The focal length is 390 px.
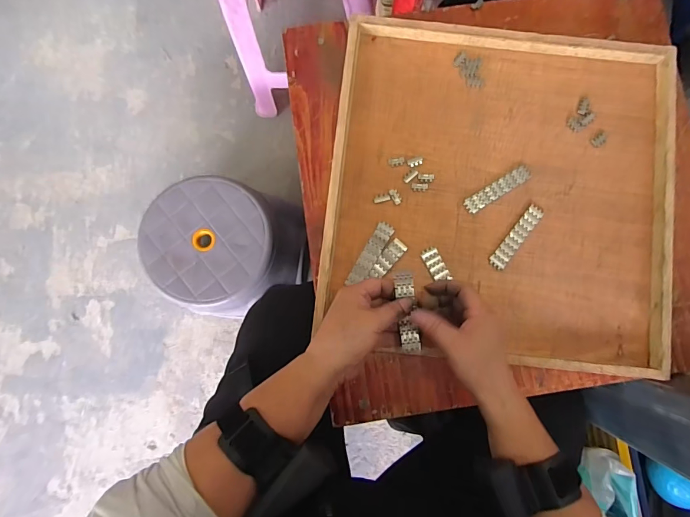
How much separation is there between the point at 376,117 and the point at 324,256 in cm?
18.7

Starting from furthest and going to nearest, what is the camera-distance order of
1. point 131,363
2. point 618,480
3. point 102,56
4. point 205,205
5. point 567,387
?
point 102,56
point 131,363
point 205,205
point 618,480
point 567,387

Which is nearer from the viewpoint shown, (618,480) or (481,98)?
(481,98)

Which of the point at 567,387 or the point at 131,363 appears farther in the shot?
the point at 131,363

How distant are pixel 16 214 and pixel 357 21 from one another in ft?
3.504

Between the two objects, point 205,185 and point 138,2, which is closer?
point 205,185

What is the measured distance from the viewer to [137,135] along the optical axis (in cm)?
109.2

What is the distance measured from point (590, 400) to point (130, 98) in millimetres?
1261

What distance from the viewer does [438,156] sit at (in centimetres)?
47.1

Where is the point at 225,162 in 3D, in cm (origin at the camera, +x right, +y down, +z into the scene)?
(-30.6, -25.4, 107.7)

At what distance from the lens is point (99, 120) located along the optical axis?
43.88 inches

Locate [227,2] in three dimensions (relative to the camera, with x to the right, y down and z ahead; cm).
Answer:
(-20.5, -46.2, 73.6)

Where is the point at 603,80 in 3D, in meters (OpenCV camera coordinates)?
(0.328, -0.226, 0.462)

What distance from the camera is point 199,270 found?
77.9cm

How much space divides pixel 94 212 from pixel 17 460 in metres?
0.613

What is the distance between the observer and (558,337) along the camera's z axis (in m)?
0.432

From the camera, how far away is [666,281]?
410mm

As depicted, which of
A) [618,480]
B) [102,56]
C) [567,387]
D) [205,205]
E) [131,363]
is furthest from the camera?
[102,56]

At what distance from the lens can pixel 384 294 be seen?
40.0 cm

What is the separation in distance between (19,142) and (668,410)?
1451mm

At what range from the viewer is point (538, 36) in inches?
18.07

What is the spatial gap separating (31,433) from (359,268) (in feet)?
3.402

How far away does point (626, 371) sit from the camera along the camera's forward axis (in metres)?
0.402
